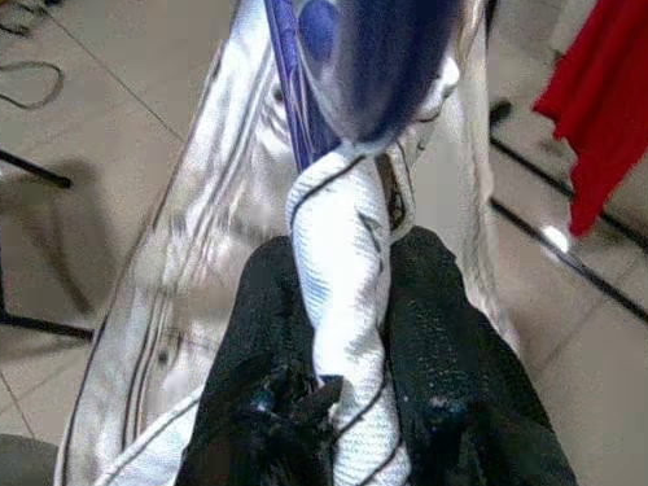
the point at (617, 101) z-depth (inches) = 29.5
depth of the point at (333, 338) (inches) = 2.5
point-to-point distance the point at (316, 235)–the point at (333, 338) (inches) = 0.5
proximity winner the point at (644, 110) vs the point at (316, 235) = point at (316, 235)
